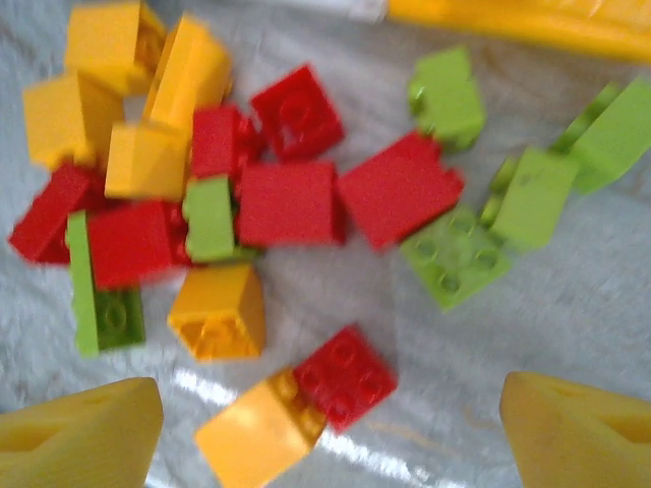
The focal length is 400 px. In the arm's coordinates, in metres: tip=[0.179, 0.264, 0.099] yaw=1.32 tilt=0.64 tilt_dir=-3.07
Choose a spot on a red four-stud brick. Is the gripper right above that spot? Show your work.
Red four-stud brick: pixel (344, 378)
Where the gripper would land: (368, 360)
Offset right in the image ≈ -0.010 m
Offset up in the image ≈ -0.007 m
Image right, in the arm's axes = (cos(yaw), sin(yaw)) = (cos(1.32), sin(1.32)) = (0.248, 0.969)
Image up, in the arm's axes = (-sin(yaw), cos(yaw)) = (-0.969, 0.248)
Move = offset right · image right + offset up · image up = -0.010 · (0.248, 0.969) + (-0.007) · (-0.969, 0.248) = (0.004, -0.011) m
Target = tip + move = (0.179, 0.264) + (0.004, -0.011) = (0.183, 0.253) m
Distance to move = √(0.004² + (-0.011)²) = 0.012 m
Lined up (within 0.02 m)? 0.012 < 0.02, so yes
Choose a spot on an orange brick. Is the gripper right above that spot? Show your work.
Orange brick: pixel (254, 437)
Where the gripper would land: (368, 360)
Offset right in the image ≈ -0.043 m
Offset up in the image ≈ -0.027 m
Image right, in the arm's axes = (cos(yaw), sin(yaw)) = (cos(1.32), sin(1.32)) = (0.248, 0.969)
Image up, in the arm's axes = (-sin(yaw), cos(yaw)) = (-0.969, 0.248)
Move = offset right · image right + offset up · image up = -0.043 · (0.248, 0.969) + (-0.027) · (-0.969, 0.248) = (0.015, -0.048) m
Target = tip + move = (0.179, 0.264) + (0.015, -0.048) = (0.194, 0.216) m
Distance to move = √(0.015² + (-0.048)²) = 0.050 m
Lined up (within 0.02 m)? 0.050 ≥ 0.02, so no
